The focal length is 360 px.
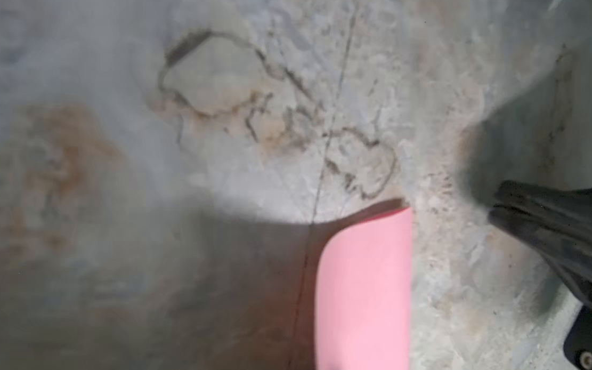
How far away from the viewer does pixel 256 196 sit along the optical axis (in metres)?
0.07

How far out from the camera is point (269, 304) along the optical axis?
3.21 inches

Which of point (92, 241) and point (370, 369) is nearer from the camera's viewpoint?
point (92, 241)

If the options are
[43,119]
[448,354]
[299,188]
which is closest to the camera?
[43,119]

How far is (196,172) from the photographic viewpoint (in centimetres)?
6.9

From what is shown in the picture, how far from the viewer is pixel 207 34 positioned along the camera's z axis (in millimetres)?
65

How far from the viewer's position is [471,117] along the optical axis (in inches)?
3.95

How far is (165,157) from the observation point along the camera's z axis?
0.215ft

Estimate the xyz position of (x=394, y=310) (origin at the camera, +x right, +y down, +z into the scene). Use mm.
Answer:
(29, 35, 101)

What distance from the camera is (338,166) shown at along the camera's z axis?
8.3 centimetres

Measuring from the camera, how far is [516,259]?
13.0 centimetres

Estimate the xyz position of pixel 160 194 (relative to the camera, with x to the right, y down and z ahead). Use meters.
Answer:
(-0.024, 0.002, 0.066)

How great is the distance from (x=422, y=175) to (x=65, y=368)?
8.8 centimetres

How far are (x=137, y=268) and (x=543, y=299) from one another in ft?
0.54

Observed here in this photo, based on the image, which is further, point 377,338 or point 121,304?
point 377,338

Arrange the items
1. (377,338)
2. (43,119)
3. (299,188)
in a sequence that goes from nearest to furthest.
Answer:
(43,119) → (299,188) → (377,338)

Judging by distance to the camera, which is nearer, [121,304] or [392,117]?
[121,304]

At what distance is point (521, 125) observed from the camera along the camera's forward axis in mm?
112

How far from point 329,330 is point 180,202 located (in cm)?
4.8

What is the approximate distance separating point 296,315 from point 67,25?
68 millimetres

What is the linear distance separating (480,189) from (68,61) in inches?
4.24

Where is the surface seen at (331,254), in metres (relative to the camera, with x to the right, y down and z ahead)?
(0.009, 0.016, 0.085)

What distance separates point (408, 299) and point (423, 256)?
0.043ft
